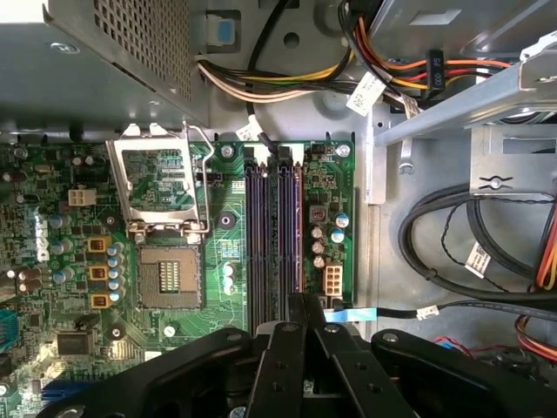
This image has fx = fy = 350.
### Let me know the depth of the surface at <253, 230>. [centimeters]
Estimated at 21.3 cm.

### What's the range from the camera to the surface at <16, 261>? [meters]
Maybe 0.224 m.

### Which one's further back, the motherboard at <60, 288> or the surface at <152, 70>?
The motherboard at <60, 288>, by depth.

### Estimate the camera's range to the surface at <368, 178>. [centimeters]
22.3 cm, roughly.

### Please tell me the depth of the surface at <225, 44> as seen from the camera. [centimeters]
The surface at <225, 44> sits about 21.7 cm away.

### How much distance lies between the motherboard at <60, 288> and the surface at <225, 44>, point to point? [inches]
My estimate is 7.6 in.

